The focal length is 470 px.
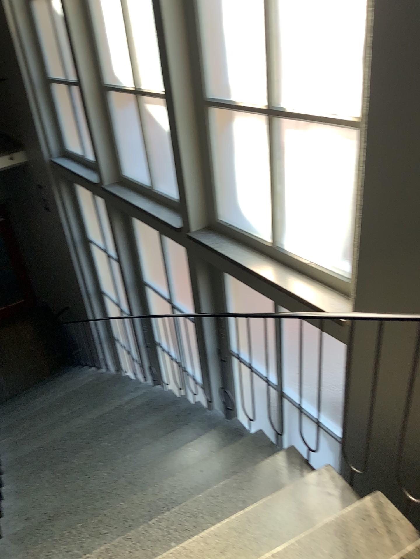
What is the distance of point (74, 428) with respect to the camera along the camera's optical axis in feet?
14.5

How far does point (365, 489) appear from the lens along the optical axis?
2416 mm

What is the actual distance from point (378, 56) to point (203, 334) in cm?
262

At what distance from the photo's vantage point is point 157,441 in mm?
3348

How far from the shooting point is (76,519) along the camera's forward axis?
2.58 meters

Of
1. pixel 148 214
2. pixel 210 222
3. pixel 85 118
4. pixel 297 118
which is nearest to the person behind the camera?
pixel 297 118

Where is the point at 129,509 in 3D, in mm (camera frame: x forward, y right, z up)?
(2516, -442, -1249)

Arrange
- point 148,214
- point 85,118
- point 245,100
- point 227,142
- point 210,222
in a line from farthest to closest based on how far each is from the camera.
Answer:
point 85,118, point 148,214, point 210,222, point 227,142, point 245,100

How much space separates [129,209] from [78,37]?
5.12 ft

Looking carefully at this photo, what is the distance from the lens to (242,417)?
318 centimetres

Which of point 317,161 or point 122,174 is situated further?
point 122,174

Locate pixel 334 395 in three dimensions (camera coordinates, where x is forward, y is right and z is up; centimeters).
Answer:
(317, 84, -80)

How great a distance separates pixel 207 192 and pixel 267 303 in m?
0.92

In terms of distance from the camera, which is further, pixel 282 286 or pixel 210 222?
pixel 210 222

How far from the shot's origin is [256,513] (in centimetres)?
206

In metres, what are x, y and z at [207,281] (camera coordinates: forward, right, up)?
(3.75, -0.02, -0.03)

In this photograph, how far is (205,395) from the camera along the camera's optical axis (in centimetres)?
400

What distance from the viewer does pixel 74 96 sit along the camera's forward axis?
442 cm

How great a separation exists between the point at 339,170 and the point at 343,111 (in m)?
0.28

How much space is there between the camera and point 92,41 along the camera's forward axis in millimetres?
4113

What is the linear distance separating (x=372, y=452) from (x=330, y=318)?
729 mm

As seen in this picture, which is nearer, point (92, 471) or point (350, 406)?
point (350, 406)

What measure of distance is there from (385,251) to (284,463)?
4.19ft
